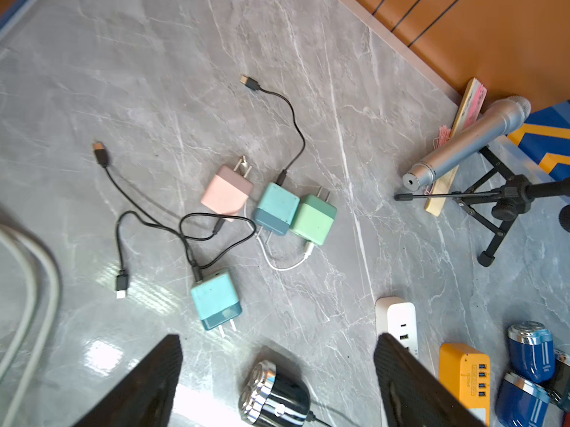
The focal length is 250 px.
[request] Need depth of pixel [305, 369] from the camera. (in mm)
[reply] The camera is 296 millimetres from pixel [305, 369].
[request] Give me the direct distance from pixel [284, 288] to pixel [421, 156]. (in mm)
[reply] 263 millimetres
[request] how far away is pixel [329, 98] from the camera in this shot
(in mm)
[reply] Depth: 324 millimetres.
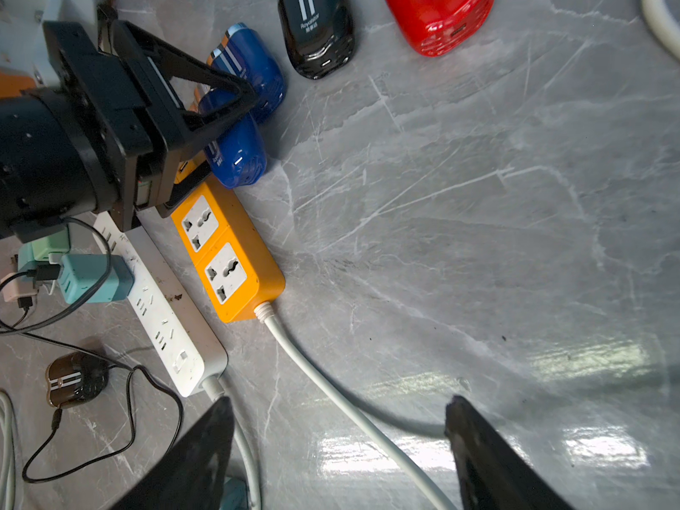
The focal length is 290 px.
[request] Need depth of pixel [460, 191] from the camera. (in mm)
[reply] The camera is 181 millimetres from pixel [460, 191].
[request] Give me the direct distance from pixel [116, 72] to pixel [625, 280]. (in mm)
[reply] 271 millimetres
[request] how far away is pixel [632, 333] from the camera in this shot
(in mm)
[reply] Depth: 143 millimetres.
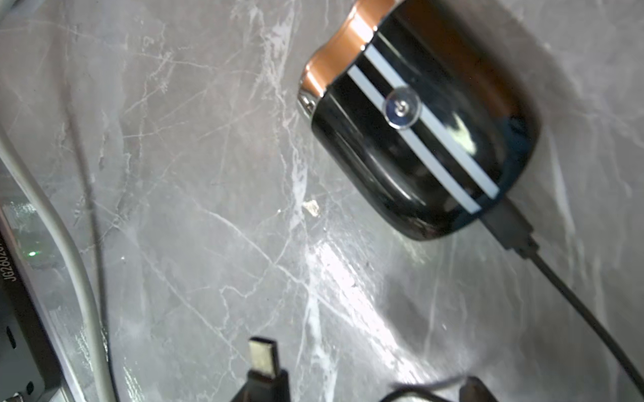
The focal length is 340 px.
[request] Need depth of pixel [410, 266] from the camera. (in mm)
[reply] The camera is 124 millimetres from pixel [410, 266].
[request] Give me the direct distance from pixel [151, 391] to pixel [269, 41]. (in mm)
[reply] 184 millimetres
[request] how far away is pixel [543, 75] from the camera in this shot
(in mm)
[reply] Depth: 101 millimetres.
